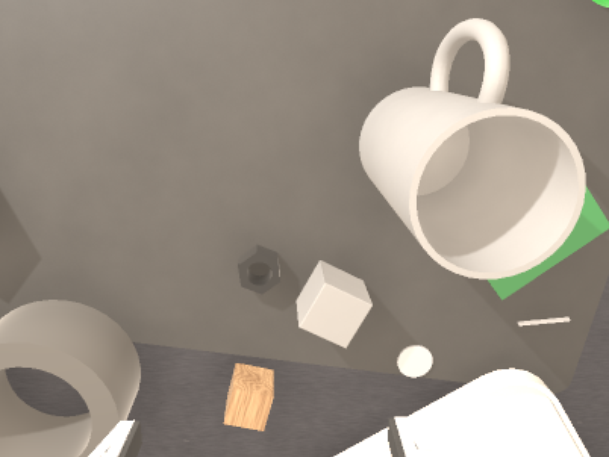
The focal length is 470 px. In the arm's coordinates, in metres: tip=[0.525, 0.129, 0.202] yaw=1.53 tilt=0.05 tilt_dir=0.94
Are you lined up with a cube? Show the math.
Cube: pixel (332, 304)
Where the gripper would land: (269, 230)
Gap right in the picture ≈ 0.038 m
Gap up in the picture ≈ -0.035 m
Picture right, in the arm's axes = (cos(yaw), sin(yaw)) = (cos(1.53), sin(1.53)) = (0.041, 0.999)
Picture up, in the arm's axes = (-sin(yaw), cos(yaw)) = (-0.999, 0.041)
Move = gap right × picture right + gap up × picture up = 0.038 × (0.041, 0.999) + (-0.035) × (-0.999, 0.041) = (0.037, 0.037) m
Goal = tip + move = (0.525, 0.129) + (0.037, 0.037) = (0.562, 0.166) m
Length of the move = √(0.037² + 0.037²) = 0.052 m
Lined up (within 0.02 m)? 0.052 ≥ 0.02, so no
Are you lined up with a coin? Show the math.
Coin: pixel (414, 360)
Where the gripper would land: (269, 230)
Gap right in the picture ≈ 0.101 m
Gap up in the picture ≈ -0.100 m
Picture right, in the arm's axes = (cos(yaw), sin(yaw)) = (cos(1.53), sin(1.53)) = (0.041, 0.999)
Picture up, in the arm's axes = (-sin(yaw), cos(yaw)) = (-0.999, 0.041)
Move = gap right × picture right + gap up × picture up = 0.101 × (0.041, 0.999) + (-0.100) × (-0.999, 0.041) = (0.104, 0.097) m
Goal = tip + move = (0.525, 0.129) + (0.104, 0.097) = (0.629, 0.226) m
Length of the move = √(0.104² + 0.097²) = 0.142 m
Lined up (within 0.02 m)? 0.142 ≥ 0.02, so no
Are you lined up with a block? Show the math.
Block: pixel (249, 397)
Where the gripper would land: (269, 230)
Gap right in the picture ≈ -0.015 m
Gap up in the picture ≈ -0.105 m
Picture right, in the arm's axes = (cos(yaw), sin(yaw)) = (cos(1.53), sin(1.53)) = (0.041, 0.999)
Picture up, in the arm's axes = (-sin(yaw), cos(yaw)) = (-0.999, 0.041)
Move = gap right × picture right + gap up × picture up = -0.015 × (0.041, 0.999) + (-0.105) × (-0.999, 0.041) = (0.104, -0.019) m
Goal = tip + move = (0.525, 0.129) + (0.104, -0.019) = (0.629, 0.110) m
Length of the move = √(0.104² + (-0.019)²) = 0.106 m
Lined up (within 0.02 m)? 0.106 ≥ 0.02, so no
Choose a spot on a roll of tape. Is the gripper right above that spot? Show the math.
Roll of tape: pixel (21, 432)
Where the gripper would land: (269, 230)
Gap right in the picture ≈ -0.167 m
Gap up in the picture ≈ -0.131 m
Picture right, in the arm's axes = (cos(yaw), sin(yaw)) = (cos(1.53), sin(1.53)) = (0.041, 0.999)
Picture up, in the arm's axes = (-sin(yaw), cos(yaw)) = (-0.999, 0.041)
Move = gap right × picture right + gap up × picture up = -0.167 × (0.041, 0.999) + (-0.131) × (-0.999, 0.041) = (0.124, -0.172) m
Goal = tip + move = (0.525, 0.129) + (0.124, -0.172) = (0.649, -0.043) m
Length of the move = √(0.124² + (-0.172)²) = 0.212 m
Lined up (within 0.02 m)? 0.212 ≥ 0.02, so no
